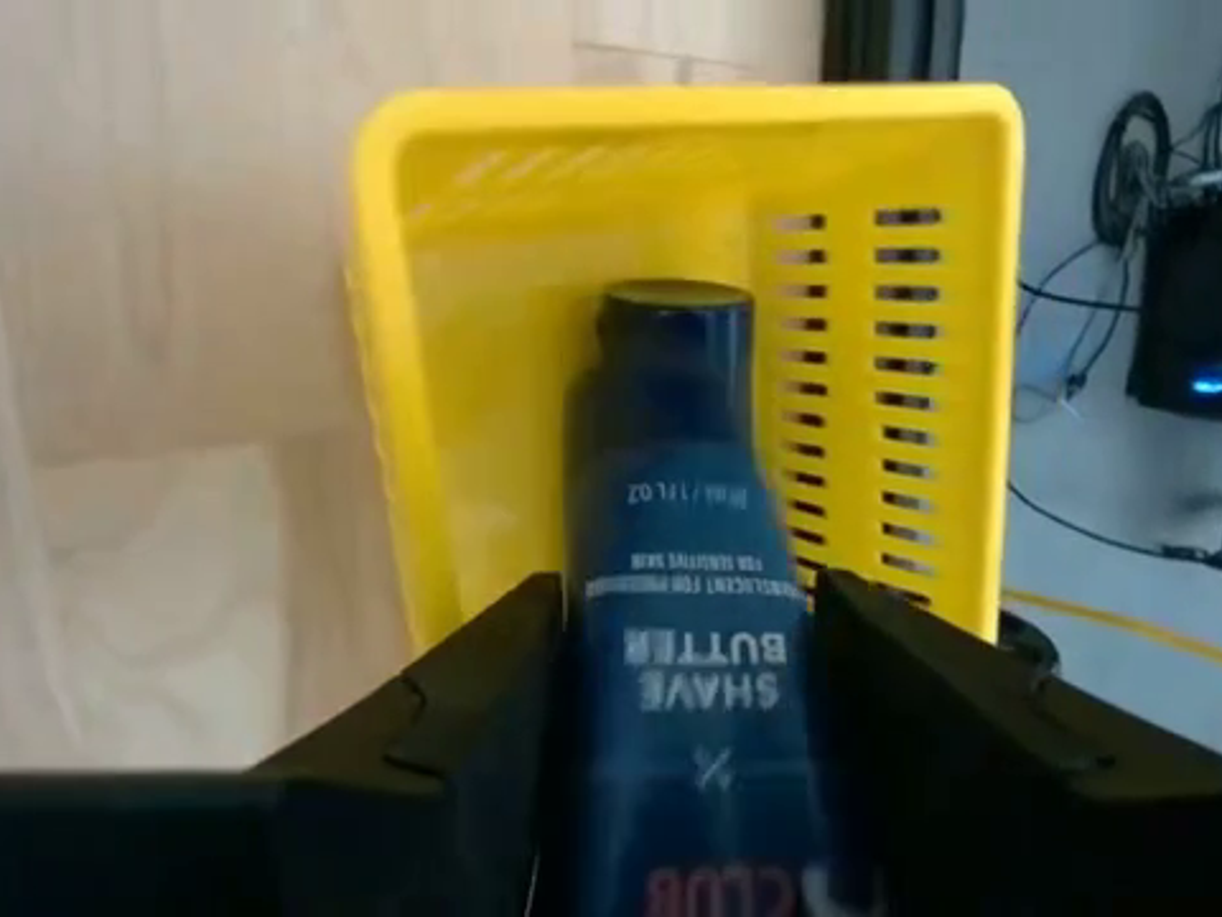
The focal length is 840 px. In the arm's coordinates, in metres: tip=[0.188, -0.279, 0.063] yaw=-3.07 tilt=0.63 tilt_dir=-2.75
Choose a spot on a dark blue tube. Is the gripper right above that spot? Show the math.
Dark blue tube: at (668, 548)
Spot straight below the gripper: (476, 513)
Gap right in the image ≈ -0.010 m (as if seen from straight overhead; perspective puts the point's pixel right of the landing spot)
Gap up in the image ≈ 0.011 m (as if seen from straight overhead; perspective puts the point's pixel below the landing spot)
Image right, in the arm's axes = (cos(yaw), sin(yaw)) = (cos(-3.07), sin(-3.07)) = (-0.997, -0.072)
Image up, in the arm's axes = (-sin(yaw), cos(yaw)) = (0.072, -0.997)
Move = gap right × image right + gap up × image up = -0.010 × (-0.997, -0.072) + 0.011 × (0.072, -0.997) = (0.011, -0.010) m
New position = tip + move = (0.188, -0.279) + (0.011, -0.010) = (0.199, -0.289) m
Distance to move = √(0.011² + (-0.010)²) = 0.015 m
Lined up (within 0.02 m)? 0.015 < 0.02, so yes
